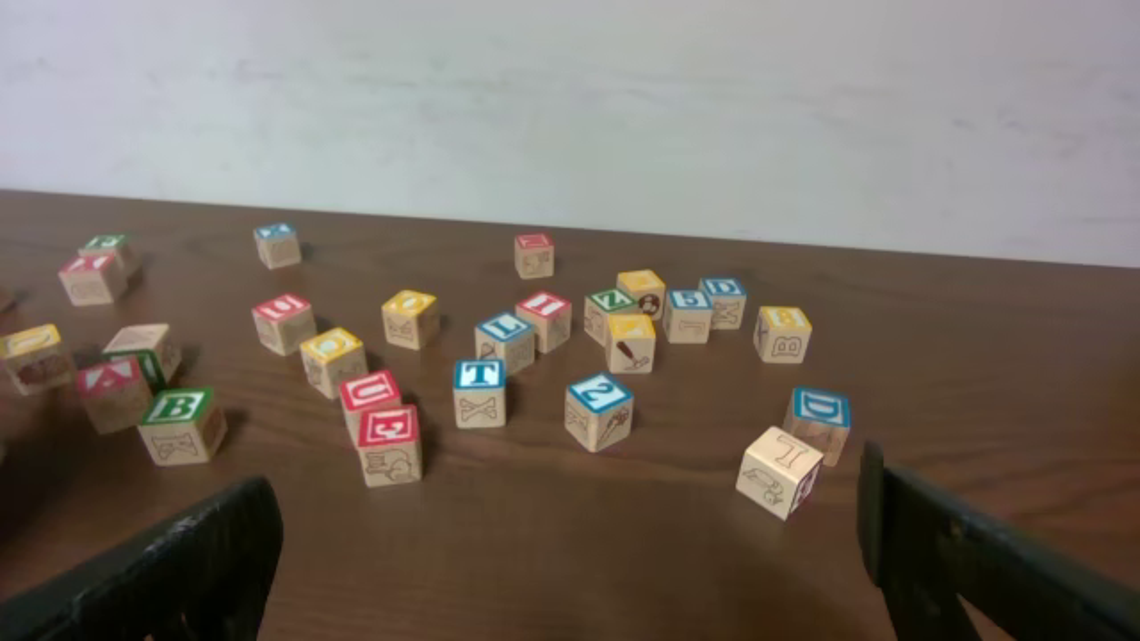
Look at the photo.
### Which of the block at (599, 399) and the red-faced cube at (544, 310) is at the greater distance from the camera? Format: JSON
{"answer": "red-faced cube"}

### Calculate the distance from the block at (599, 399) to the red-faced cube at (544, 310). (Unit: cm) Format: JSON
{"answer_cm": 10.3}

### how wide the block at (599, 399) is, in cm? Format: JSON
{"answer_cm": 4.3}

